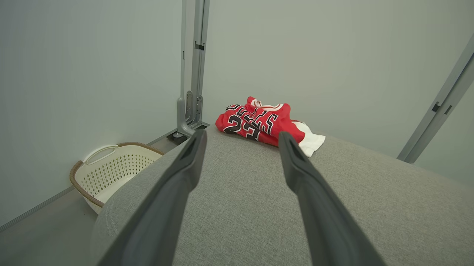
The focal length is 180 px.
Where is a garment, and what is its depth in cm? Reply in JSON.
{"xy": [259, 124], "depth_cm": 37.2}
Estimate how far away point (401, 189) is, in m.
0.321
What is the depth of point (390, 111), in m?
0.633
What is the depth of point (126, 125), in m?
0.627
